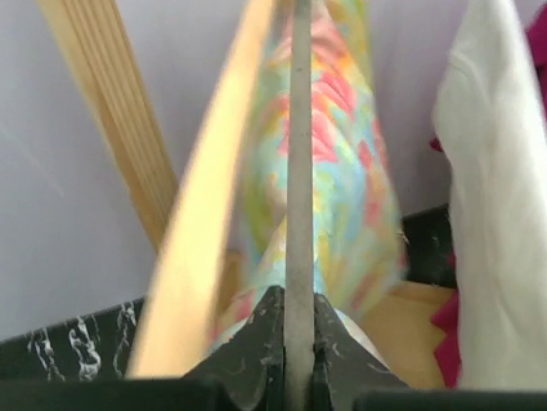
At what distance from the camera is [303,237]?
0.404 feet

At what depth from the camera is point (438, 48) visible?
536mm

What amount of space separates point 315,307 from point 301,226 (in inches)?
0.80

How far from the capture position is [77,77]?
1.006 feet

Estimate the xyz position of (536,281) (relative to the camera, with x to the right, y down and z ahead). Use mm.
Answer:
(116, 33, 211)

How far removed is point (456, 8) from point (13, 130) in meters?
0.44

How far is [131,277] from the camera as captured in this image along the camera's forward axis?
27.18 inches

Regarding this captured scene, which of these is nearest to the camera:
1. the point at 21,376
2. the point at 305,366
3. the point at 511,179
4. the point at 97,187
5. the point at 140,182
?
the point at 305,366

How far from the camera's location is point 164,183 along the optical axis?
408 millimetres

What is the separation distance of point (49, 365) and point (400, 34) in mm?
598

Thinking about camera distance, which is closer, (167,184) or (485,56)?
(485,56)

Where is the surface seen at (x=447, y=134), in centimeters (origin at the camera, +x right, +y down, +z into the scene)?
(13.5, -5.5, 38.5)

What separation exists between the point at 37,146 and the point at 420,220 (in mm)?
526

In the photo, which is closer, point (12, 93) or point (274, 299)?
point (274, 299)

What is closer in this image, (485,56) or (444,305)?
(485,56)

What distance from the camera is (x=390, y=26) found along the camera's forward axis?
0.50 m

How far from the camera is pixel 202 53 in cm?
47.6

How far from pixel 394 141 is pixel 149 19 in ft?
1.09

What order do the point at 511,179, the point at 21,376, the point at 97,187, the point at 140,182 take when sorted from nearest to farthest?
the point at 511,179
the point at 140,182
the point at 97,187
the point at 21,376

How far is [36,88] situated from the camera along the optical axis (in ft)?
1.48

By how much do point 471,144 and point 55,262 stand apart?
0.51m

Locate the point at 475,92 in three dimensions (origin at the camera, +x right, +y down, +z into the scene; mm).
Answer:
(137, -77, 336)

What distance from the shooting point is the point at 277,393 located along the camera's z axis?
7.3 cm
